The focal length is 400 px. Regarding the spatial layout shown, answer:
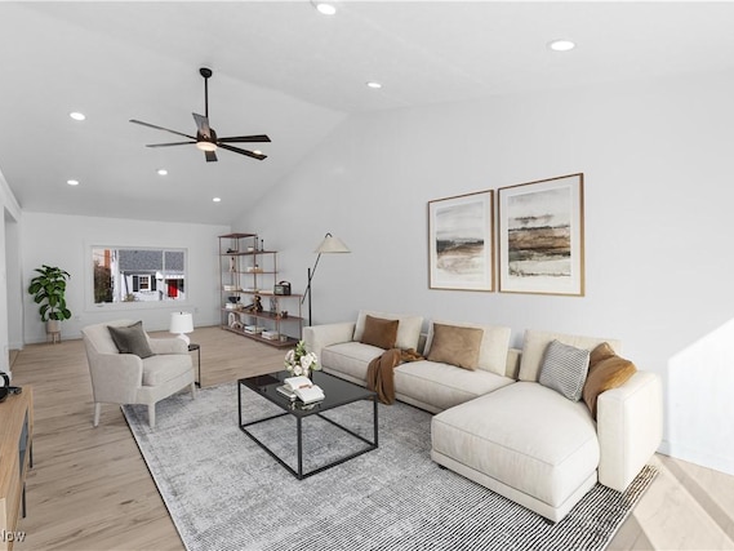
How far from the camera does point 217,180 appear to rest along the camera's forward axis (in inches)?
270

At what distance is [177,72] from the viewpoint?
3.97 metres

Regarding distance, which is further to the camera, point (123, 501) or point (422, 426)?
point (422, 426)

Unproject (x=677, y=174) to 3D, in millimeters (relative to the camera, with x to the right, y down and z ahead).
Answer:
(2163, -701, 2754)

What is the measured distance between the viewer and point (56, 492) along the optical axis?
239 cm

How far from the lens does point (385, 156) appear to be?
5.00 m

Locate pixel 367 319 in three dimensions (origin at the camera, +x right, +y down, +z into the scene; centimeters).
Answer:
(0, 53, 481)

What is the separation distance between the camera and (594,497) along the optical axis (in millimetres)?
2304

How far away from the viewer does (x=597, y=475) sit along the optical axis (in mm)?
2399

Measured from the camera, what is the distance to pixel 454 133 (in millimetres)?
4170

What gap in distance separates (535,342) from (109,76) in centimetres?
477

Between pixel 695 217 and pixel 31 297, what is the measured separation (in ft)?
30.7

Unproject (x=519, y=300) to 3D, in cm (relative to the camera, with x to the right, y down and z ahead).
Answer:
(143, 23, 371)

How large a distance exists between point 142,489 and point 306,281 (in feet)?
14.5

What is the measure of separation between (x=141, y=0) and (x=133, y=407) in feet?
11.2

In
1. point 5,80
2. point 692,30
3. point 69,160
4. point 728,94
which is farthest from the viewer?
point 69,160

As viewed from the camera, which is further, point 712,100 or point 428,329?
point 428,329

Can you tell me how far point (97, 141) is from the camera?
5.11m

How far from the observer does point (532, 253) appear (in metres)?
3.57

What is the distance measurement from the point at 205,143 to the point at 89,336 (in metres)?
2.00

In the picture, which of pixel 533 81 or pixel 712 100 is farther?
pixel 533 81

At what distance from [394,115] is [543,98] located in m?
1.90

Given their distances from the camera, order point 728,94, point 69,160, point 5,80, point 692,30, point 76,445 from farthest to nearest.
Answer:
point 69,160
point 5,80
point 76,445
point 728,94
point 692,30
